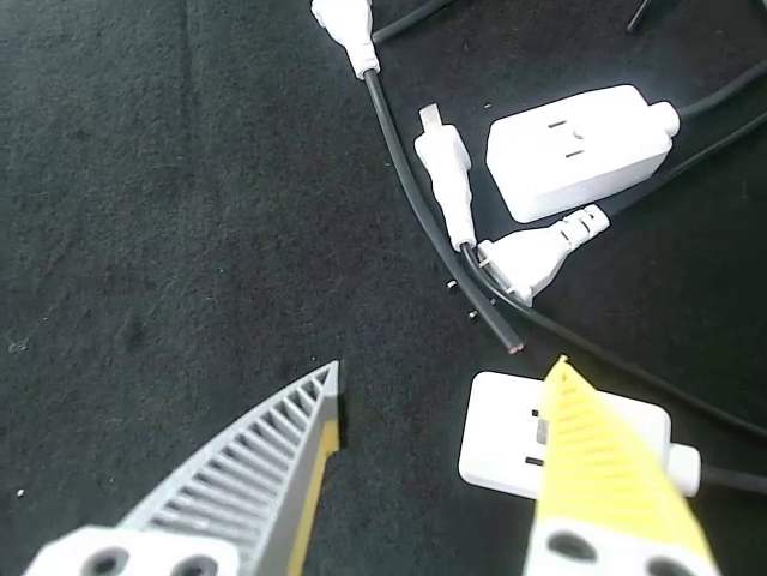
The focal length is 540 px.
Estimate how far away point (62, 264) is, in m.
0.206
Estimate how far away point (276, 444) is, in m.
0.102
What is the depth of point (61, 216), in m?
0.215
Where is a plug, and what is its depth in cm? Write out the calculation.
Position in the image: (440, 149)
Edges: (433, 183), (468, 169)
Size in the image = √((468 − 433)² + (183 − 169)²) = 38 px
Real size ≈ 1.3 cm
Depth = focal length × real size / size in the image = 540 × 1.3 / 38 = 18.5 cm
